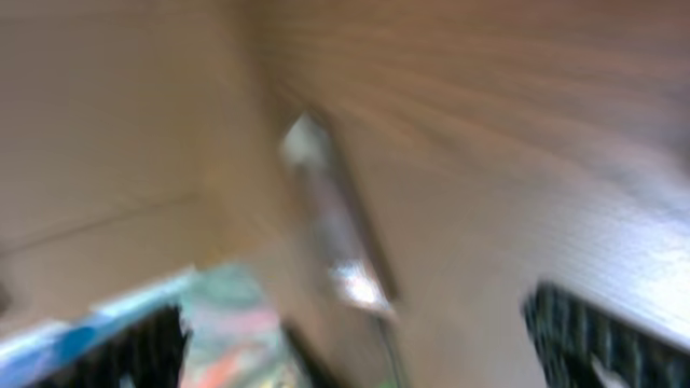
How far into the scene is point [330, 233], counting from the camera?
32.0 cm.

What is the depth value of point [592, 25]?
10.5 cm.

Point [297, 293] — depth?
49.6 cm.

Less than 72 cm from the camera: is that where point [250, 316] is? Reply YES or NO.
NO.

What's the distance to point [327, 310] from the camera position?
40.6 cm.

How far from the camera would you say point [628, 317] is?
12.3 cm.

